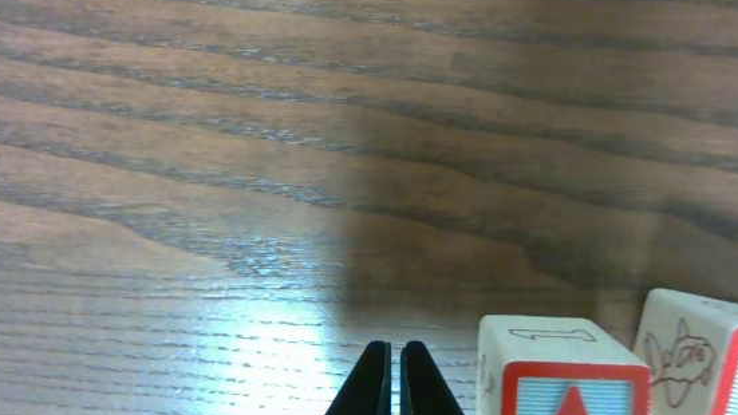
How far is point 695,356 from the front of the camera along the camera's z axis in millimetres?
88

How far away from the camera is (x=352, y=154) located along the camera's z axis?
11.4 cm

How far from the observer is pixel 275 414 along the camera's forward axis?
12.0cm

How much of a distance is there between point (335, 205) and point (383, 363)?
47mm

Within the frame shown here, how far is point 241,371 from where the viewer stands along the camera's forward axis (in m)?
0.12

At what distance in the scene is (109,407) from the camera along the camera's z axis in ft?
0.41

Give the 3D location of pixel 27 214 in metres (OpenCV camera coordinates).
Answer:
(-0.093, 0.002, 0.123)

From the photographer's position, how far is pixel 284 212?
4.58 inches

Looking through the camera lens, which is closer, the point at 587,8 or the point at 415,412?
the point at 415,412

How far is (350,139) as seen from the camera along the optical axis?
4.47 inches

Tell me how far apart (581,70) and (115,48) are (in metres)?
0.12

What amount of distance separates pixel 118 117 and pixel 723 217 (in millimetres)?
161

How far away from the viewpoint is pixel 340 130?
11.4cm

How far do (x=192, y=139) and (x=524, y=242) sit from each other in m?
0.09

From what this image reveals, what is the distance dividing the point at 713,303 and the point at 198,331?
0.13 meters

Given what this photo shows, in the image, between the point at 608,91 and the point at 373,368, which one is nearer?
the point at 373,368

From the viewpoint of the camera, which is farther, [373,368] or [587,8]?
[587,8]

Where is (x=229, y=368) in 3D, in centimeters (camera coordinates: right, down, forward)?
(-3.8, 4.4, 12.0)

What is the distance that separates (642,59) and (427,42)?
0.178 ft

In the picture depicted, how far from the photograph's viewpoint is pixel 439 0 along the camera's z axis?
10.9cm

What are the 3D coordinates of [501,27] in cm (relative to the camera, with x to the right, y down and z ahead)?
(3.4, -4.6, 10.8)
